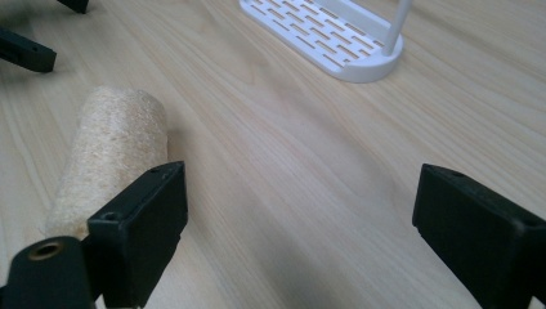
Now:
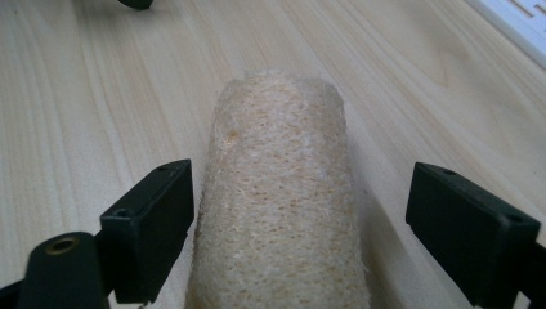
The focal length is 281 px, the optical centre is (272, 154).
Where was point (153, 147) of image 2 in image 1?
[56, 156]
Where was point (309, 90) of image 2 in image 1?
[120, 93]
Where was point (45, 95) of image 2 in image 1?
out of view
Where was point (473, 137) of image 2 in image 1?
[267, 110]
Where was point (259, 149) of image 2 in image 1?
[87, 125]
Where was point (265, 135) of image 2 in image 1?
[91, 118]
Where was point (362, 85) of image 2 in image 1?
[198, 93]
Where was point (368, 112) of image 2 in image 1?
[201, 109]
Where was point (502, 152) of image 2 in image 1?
[285, 116]
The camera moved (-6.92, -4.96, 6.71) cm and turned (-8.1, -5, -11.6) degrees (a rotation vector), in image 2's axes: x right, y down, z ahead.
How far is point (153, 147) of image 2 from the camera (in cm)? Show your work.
In image 1: (56, 156)
Lens distortion: small
Without the rotation = (56, 156) rotated by (8.1, 5, 11.6) degrees = (97, 78)
Disparity in y = 78 - 147 = -69 px
Pixels from centre = 78 - 154 = -76 px
Depth = (focal length * move down - pixels from centre * move ahead) / disparity = (281 * (-4.96) - (-76) * 6.71) / (-69) = (-1393.76 - (-509.96)) / (-69) = -883.8 / (-69) = 12.8 cm
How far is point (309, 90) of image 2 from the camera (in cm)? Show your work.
In image 1: (120, 93)
Lens distortion: small
Without the rotation = (120, 93) rotated by (8.1, 5, 11.6) degrees = (163, 26)
Disparity in x = 163 - 309 = -146 px
Pixels from centre = 163 - 272 = -109 px
Depth = (focal length * move right - pixels from centre * move ahead) / disparity = (281 * (-6.92) - (-109) * 6.71) / (-146) = (-1944.52 - (-731.39)) / (-146) = -1213.13 / (-146) = 8.3 cm
